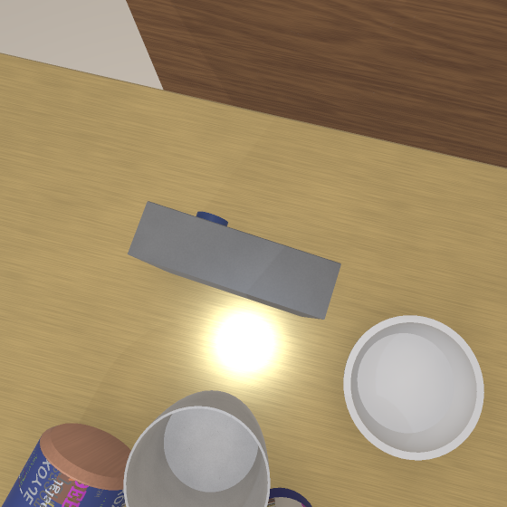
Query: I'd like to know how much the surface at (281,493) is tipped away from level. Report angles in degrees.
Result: 90°
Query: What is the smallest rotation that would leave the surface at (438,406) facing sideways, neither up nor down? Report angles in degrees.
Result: 90°
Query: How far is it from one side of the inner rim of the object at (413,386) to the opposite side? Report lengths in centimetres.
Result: 8.5 centimetres
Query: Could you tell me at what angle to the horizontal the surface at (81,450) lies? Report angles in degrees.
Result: 90°
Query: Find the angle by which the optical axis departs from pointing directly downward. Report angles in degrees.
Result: 8°
